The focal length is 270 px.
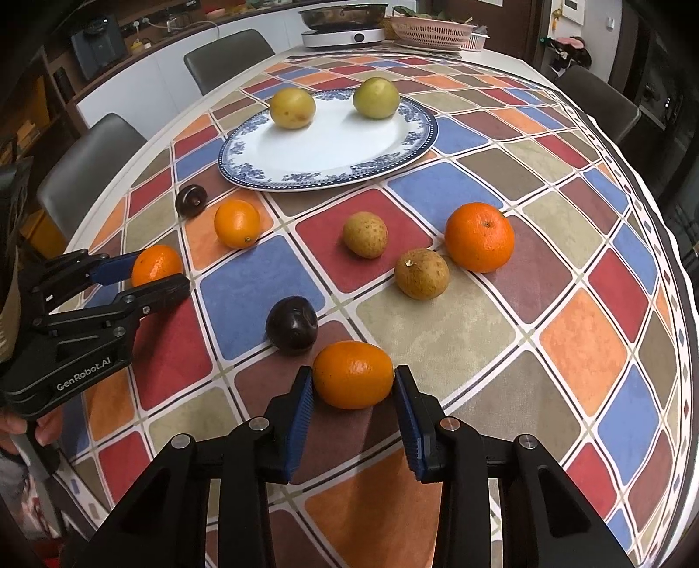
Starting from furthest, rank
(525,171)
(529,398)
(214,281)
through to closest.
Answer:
(525,171)
(214,281)
(529,398)

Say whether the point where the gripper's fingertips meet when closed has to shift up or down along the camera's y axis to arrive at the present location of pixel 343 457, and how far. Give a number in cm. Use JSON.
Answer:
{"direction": "down", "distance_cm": 3.7}

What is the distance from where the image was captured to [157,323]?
0.152 metres

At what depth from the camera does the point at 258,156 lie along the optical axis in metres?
0.218

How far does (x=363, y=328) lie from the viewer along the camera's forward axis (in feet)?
0.460

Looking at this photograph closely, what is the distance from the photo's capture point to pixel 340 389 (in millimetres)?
103

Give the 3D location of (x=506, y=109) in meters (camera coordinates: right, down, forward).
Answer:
(0.221, -0.277, 0.267)

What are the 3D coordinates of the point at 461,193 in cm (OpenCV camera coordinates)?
(8.2, -8.2, 18.1)

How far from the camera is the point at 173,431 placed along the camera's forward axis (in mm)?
119

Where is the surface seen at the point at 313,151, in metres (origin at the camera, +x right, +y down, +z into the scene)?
(-0.036, -0.135, 0.215)

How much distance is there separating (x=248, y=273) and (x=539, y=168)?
0.281 m

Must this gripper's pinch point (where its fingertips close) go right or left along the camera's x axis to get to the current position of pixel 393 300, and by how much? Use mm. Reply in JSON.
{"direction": "right", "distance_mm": 20}

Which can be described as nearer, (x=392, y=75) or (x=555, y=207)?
(x=555, y=207)

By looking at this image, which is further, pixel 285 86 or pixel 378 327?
pixel 285 86

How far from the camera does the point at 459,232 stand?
13.2 cm

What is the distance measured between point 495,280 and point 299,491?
0.158 metres

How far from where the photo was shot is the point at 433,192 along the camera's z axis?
0.601 ft

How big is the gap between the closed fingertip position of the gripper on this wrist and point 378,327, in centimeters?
2.8

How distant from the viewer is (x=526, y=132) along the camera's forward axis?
235 mm

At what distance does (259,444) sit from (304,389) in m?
0.033

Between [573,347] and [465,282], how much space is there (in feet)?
0.276

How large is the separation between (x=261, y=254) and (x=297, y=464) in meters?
0.133

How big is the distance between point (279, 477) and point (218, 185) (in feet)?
0.797

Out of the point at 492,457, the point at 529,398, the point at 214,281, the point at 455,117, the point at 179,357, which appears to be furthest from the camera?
the point at 455,117

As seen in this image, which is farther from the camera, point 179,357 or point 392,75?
point 392,75

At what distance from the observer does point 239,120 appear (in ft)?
0.934

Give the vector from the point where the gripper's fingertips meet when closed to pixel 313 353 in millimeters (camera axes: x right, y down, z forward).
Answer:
(-22, -9, 7)
